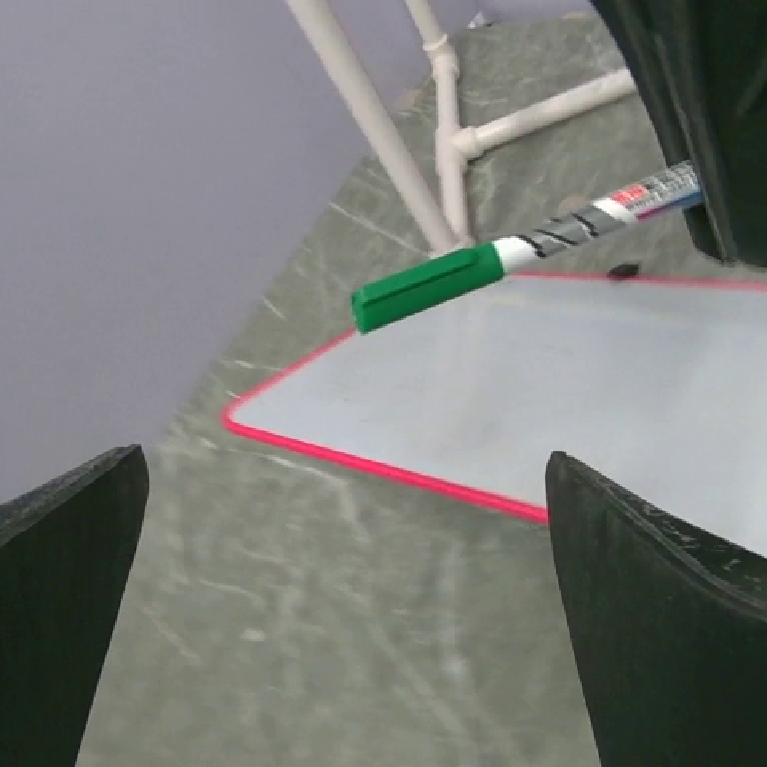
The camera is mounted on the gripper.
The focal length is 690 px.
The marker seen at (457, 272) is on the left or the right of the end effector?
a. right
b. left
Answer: a. right
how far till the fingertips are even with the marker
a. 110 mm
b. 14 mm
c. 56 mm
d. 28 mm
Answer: c. 56 mm
